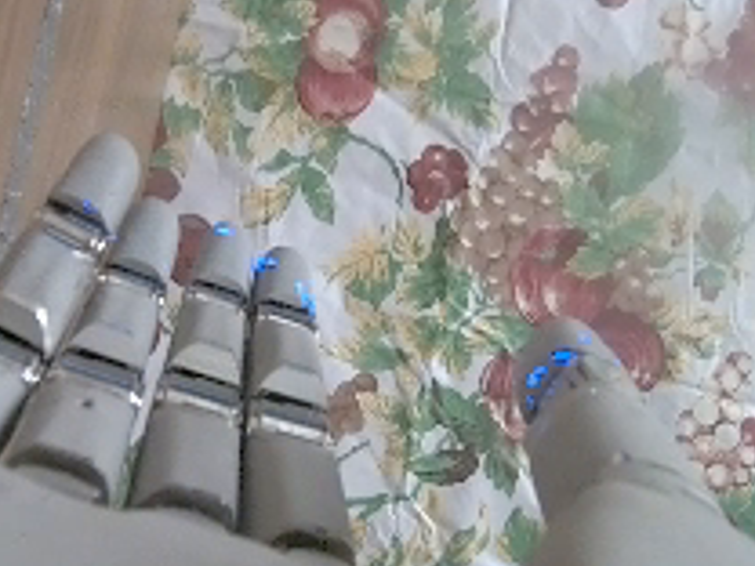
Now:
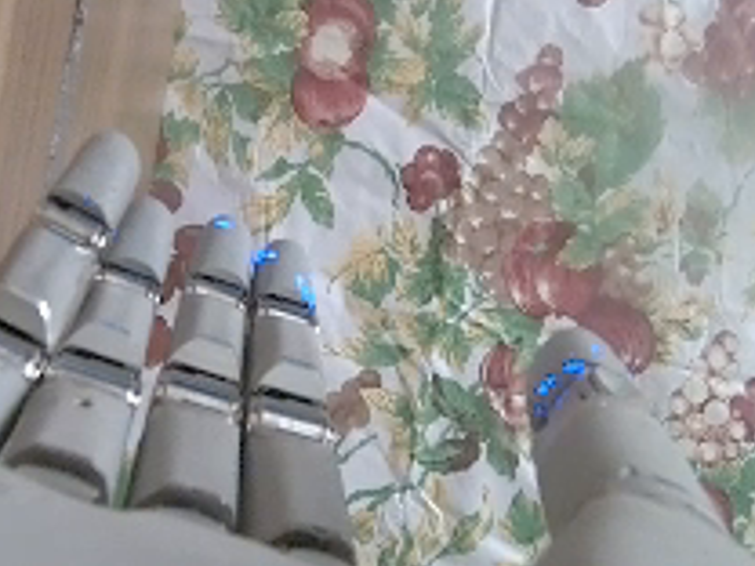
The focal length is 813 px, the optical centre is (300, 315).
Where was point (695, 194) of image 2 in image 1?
[712, 206]
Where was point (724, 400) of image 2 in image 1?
[735, 423]
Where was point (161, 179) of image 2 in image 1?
[158, 167]
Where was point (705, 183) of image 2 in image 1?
[724, 195]
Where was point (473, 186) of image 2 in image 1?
[481, 189]
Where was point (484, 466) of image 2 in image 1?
[481, 479]
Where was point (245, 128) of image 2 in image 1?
[247, 118]
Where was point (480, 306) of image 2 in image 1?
[484, 313]
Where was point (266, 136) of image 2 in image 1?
[269, 126]
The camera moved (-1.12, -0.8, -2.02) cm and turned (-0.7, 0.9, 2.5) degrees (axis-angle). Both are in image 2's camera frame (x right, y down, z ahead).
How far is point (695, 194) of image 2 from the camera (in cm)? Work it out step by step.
Same point in image 1: (712, 206)
Lens distortion: small, but non-square pixels can throw off triangulation
Estimated depth ≈ 58.8 cm
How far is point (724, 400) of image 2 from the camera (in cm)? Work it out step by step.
Same point in image 1: (735, 423)
Lens distortion: small, but non-square pixels can throw off triangulation
Estimated depth ≈ 59.0 cm
